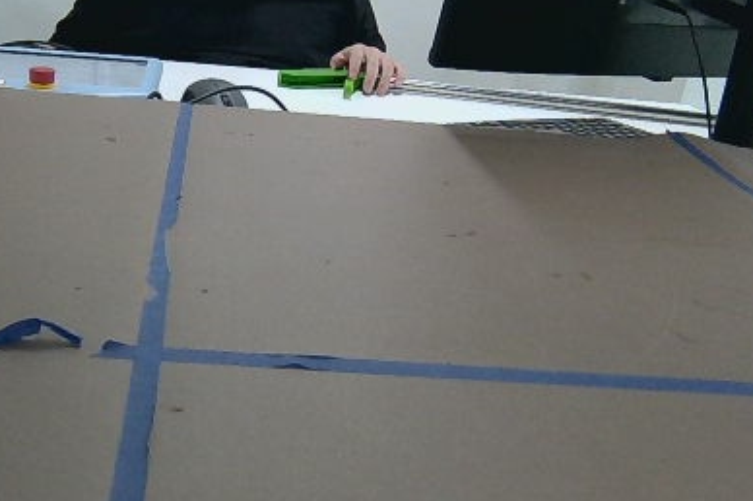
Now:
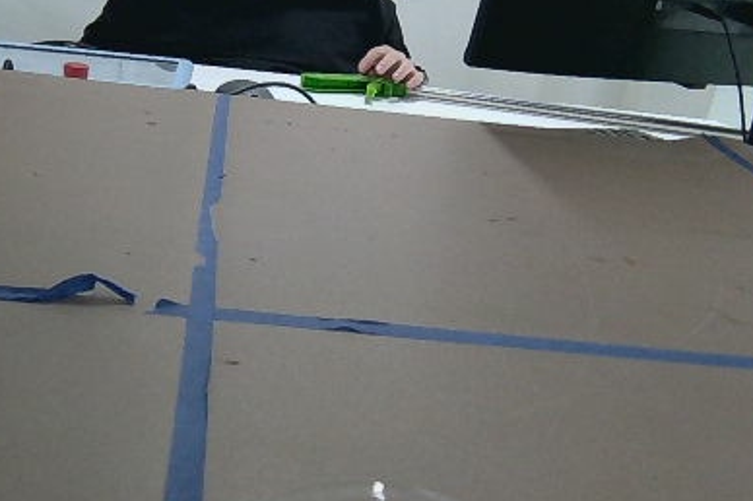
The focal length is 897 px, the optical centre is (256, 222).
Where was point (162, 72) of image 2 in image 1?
[131, 72]
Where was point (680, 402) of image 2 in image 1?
[627, 434]
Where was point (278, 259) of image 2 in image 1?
[231, 289]
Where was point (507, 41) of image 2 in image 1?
[473, 40]
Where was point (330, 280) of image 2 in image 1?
[282, 311]
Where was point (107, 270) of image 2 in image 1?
[55, 311]
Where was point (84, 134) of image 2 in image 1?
[41, 155]
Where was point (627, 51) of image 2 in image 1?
[592, 47]
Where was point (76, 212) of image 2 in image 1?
[27, 244]
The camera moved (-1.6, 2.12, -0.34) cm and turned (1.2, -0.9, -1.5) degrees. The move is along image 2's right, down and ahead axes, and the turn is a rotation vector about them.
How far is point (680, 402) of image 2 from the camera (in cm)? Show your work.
In image 1: (627, 434)
Lens distortion: small
Without the rotation = (627, 434) rotated by (-1.2, 0.9, 1.5) degrees = (640, 465)
Disparity in y = 465 - 402 = 63 px
Pixels from centre = 465 - 222 = 243 px
Depth = (focal length * move down - pixels from centre * move ahead) / disparity = (897 * 2.12 - 243 * (-0.34)) / 63 = (1901.64 - (-82.62)) / 63 = 1984.26 / 63 = 31.5 cm
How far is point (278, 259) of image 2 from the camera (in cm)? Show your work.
In image 1: (231, 289)
Lens distortion: small
Without the rotation = (231, 289) rotated by (-1.2, 0.9, 1.5) degrees = (243, 307)
Disparity in y = 307 - 259 = 48 px
Pixels from centre = 307 - 222 = 85 px
Depth = (focal length * move down - pixels from centre * move ahead) / disparity = (897 * 2.12 - 85 * (-0.34)) / 48 = (1901.64 - (-28.9)) / 48 = 1930.54 / 48 = 40.2 cm
